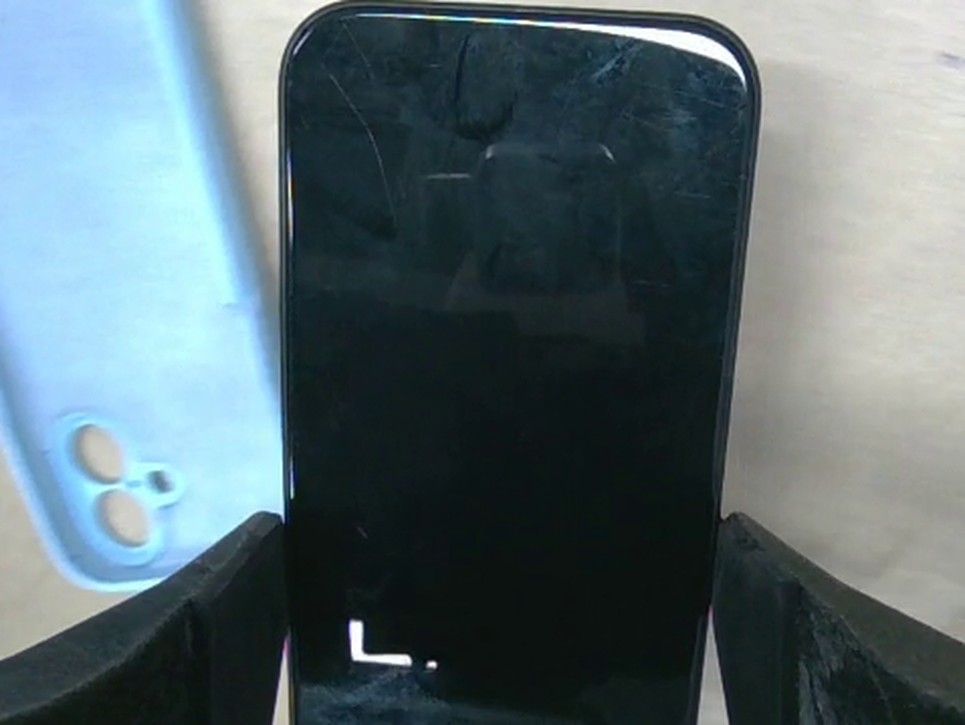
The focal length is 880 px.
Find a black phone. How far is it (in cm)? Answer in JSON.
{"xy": [513, 348], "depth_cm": 13.4}
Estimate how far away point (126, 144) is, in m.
0.19
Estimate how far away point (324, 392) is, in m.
0.14
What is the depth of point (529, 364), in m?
0.14
